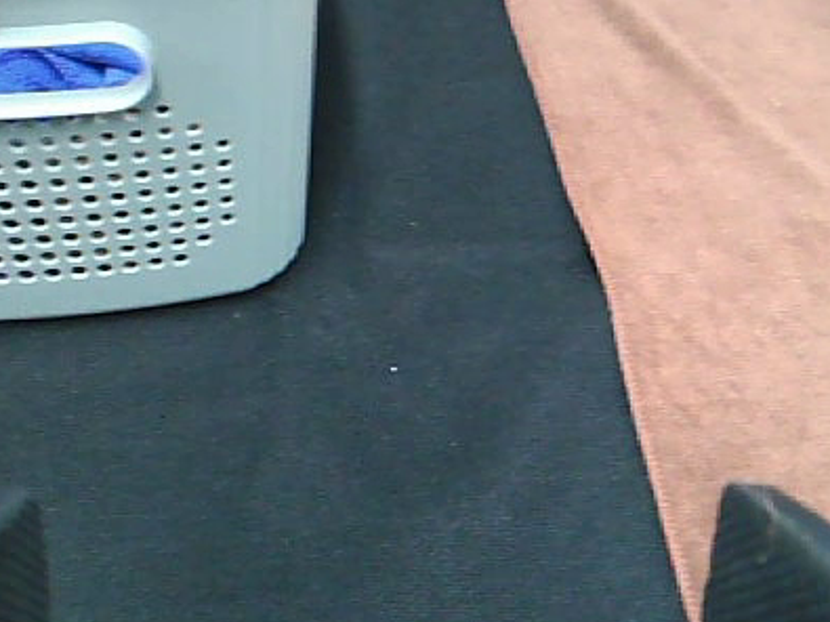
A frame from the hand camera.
tool tip to the grey perforated basket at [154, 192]:
29.8 centimetres.
